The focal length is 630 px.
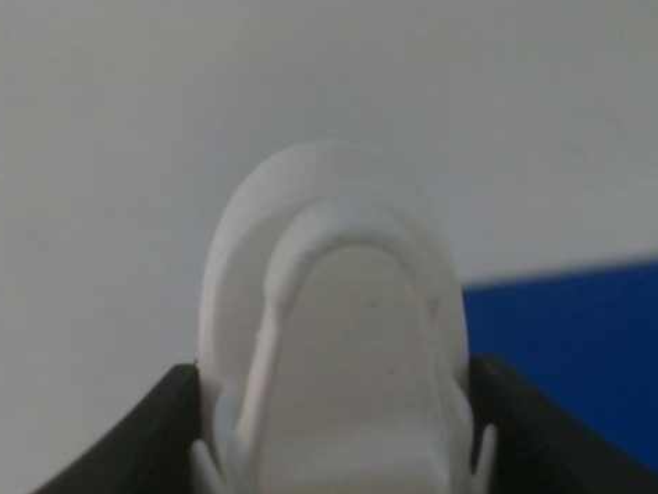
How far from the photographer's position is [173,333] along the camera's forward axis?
230mm

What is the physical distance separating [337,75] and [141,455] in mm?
176

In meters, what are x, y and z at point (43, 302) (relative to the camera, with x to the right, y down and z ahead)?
(-0.102, 0.020, 0.224)

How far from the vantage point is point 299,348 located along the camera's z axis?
119 mm

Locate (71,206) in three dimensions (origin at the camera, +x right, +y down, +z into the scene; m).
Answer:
(-0.092, -0.014, 0.226)

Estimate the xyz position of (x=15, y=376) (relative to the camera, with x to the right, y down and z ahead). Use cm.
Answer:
(-11.2, 4.6, 22.5)

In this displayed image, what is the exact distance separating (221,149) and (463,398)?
132 mm

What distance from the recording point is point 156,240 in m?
0.229

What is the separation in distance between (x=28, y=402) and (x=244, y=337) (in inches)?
5.56

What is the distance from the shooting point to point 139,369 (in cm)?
22.7

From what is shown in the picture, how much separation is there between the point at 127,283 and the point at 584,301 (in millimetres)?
168

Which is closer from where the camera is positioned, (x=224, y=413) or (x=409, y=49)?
(x=224, y=413)

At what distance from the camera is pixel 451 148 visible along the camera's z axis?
0.766ft

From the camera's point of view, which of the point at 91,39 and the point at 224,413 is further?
the point at 91,39

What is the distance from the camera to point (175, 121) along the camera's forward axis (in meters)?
0.230

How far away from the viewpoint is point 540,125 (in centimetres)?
23.2

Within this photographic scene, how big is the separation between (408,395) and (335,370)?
0.014 metres

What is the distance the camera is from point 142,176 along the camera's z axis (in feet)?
0.750

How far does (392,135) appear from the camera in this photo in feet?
0.766
